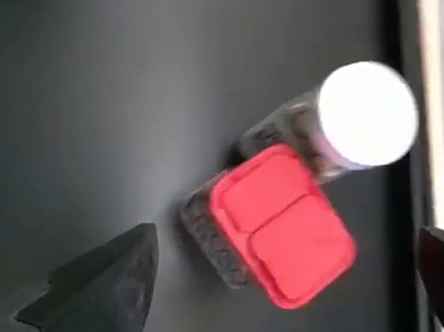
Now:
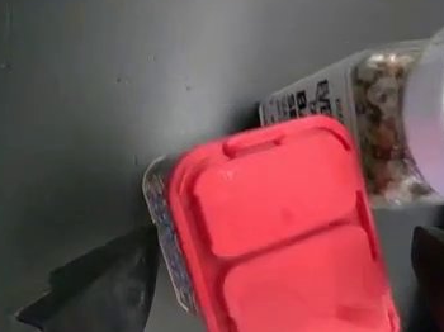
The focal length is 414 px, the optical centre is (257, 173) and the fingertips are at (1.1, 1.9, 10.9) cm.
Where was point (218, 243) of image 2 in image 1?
[243, 226]
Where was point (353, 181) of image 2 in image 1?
[302, 173]
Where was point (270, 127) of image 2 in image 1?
[250, 159]
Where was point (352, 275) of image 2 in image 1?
[316, 221]
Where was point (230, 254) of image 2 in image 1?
[251, 229]
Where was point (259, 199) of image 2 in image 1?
[257, 198]
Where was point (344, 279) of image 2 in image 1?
[313, 224]
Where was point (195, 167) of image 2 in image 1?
[220, 192]
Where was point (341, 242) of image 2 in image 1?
[306, 206]
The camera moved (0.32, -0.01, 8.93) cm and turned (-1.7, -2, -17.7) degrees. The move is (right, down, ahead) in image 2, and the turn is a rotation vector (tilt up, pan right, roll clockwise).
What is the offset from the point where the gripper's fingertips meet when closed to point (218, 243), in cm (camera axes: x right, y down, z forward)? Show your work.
Match in image 1: (243, 226)
Lens distortion: small
Corrected for the turn = (243, 226) rotated by (1.7, 2, 17.7) degrees = (244, 209)
Shift in y = 209 - 243 = -34 px
Pixels from centre = 209 - 173 = 36 px
Depth = (focal length * move down - pixels from centre * move ahead) / shift = (414 * (-0.01) - 36 * 8.93) / (-34) = (-4.14 - 321.48) / (-34) = -325.62 / (-34) = 9.6 cm
Right of the camera = (x - centre x) * depth / focal length = (218 - 257) * 9.6 / 414 = -0.9 cm
Down from the camera = (y - centre y) * depth / focal length = (243 - 173) * 9.6 / 414 = 1.6 cm
From the fingertips = (right, down, depth) - fingertips = (-0.9, 1.6, 9.6) - (1.1, 1.9, 10.9) = (-2.0, -0.3, -1.3) cm
Would closing now pinch that exact spot? yes
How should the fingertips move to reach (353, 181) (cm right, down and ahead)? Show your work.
Match in image 1: (302, 173)
Lens distortion: small
Corrected for the turn = (302, 173) rotated by (1.7, 2, 17.7) degrees = (316, 177)
Shift in x = 316 - 353 = -37 px
Pixels from centre = 316 - 257 = 59 px
Depth = (focal length * move right - pixels from centre * move ahead) / shift = (414 * 0.32 - 59 * 8.93) / (-37) = (132.48 - 526.87) / (-37) = -394.39 / (-37) = 10.7 cm
Right of the camera = (x - centre x) * depth / focal length = (353 - 257) * 10.7 / 414 = 2.5 cm
Down from the camera = (y - centre y) * depth / focal length = (181 - 173) * 10.7 / 414 = 0.2 cm
From the fingertips = (right, down, depth) - fingertips = (2.5, 0.2, 10.7) - (1.1, 1.9, 10.9) = (1.4, -1.7, -0.2) cm
Would closing now pinch that exact spot? maybe
